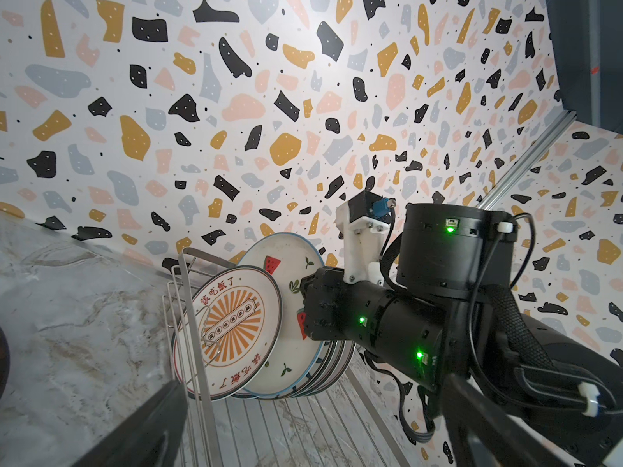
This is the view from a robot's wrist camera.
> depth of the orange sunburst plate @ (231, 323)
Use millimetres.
381 millimetres.
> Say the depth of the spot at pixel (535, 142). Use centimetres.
82.7 centimetres.
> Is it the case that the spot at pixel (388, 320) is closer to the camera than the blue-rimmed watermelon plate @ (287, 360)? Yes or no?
Yes.
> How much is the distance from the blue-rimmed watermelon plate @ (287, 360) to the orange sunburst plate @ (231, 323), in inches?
4.1 inches.
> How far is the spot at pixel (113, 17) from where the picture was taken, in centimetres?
36.3 centimetres.
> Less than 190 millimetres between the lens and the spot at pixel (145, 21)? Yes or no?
No.
